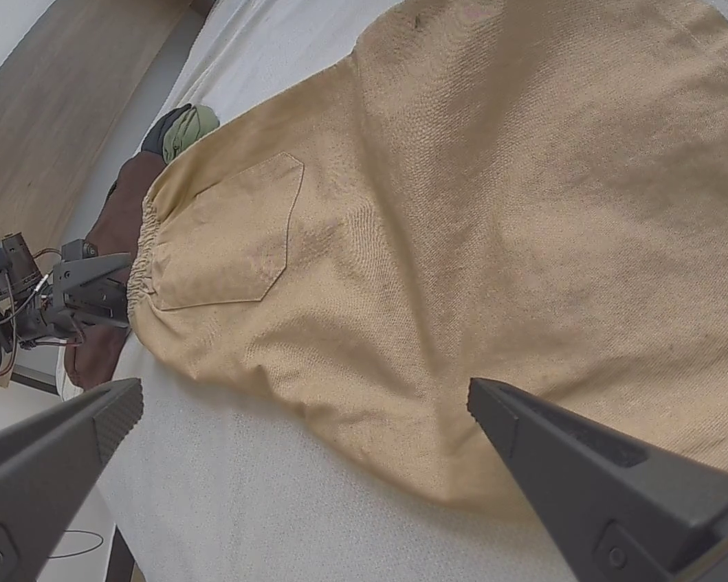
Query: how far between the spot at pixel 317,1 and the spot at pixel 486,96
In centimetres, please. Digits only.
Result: 36.4
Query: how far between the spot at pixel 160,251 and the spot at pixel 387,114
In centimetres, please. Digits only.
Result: 24.9
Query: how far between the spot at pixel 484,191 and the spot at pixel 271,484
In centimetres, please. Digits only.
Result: 19.3
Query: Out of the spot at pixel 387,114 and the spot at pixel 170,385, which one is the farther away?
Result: spot at pixel 170,385
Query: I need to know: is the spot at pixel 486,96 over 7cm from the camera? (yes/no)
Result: Yes.
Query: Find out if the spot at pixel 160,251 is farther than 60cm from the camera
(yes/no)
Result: No.
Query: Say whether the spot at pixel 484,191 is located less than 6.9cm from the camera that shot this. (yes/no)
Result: No.
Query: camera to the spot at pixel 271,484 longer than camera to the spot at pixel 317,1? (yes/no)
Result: No.
